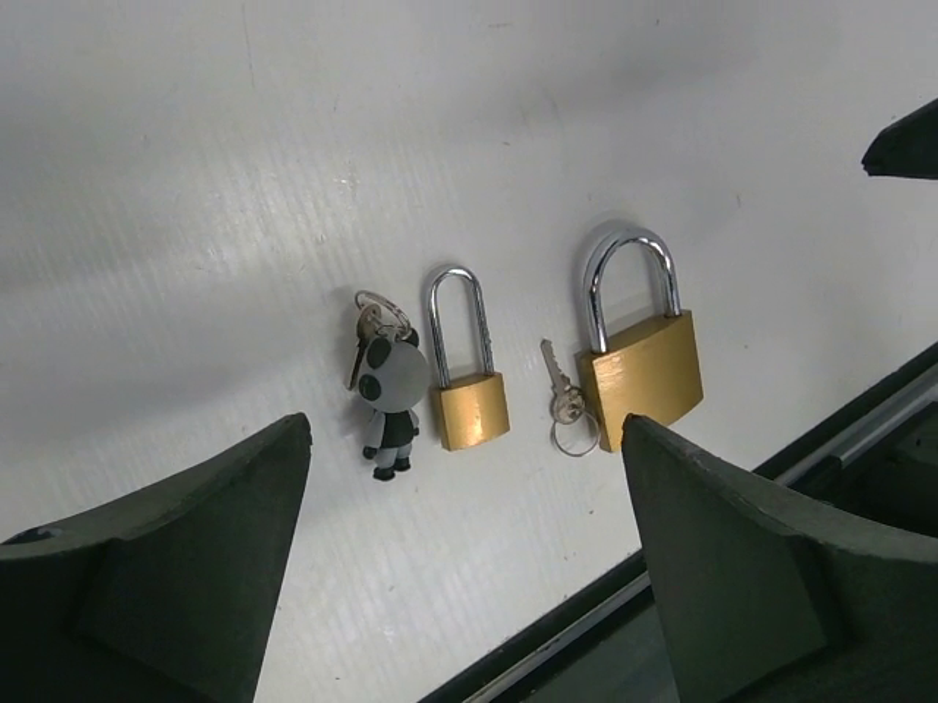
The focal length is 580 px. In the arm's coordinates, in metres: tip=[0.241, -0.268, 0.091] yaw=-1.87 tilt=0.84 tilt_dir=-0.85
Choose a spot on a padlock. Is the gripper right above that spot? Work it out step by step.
Padlock: at (642, 369)
Spot straight below the gripper: (380, 380)
Error right in the image ≈ 0.130 m
Error up in the image ≈ -0.011 m
Image right, in the arm's axes = (cos(yaw), sin(yaw)) = (cos(-1.87), sin(-1.87)) = (-0.295, -0.956)
Image up, in the arm's axes = (-sin(yaw), cos(yaw)) = (0.956, -0.295)
Move = error right × image right + error up × image up = 0.130 × (-0.295, -0.956) + (-0.011) × (0.956, -0.295) = (-0.049, -0.121) m
Goal = tip + move = (0.241, -0.268) + (-0.049, -0.121) = (0.192, -0.389) m
Length of the move = √((-0.049)² + (-0.121)²) = 0.131 m
Lined up (within 0.02 m)? 0.131 ≥ 0.02, so no
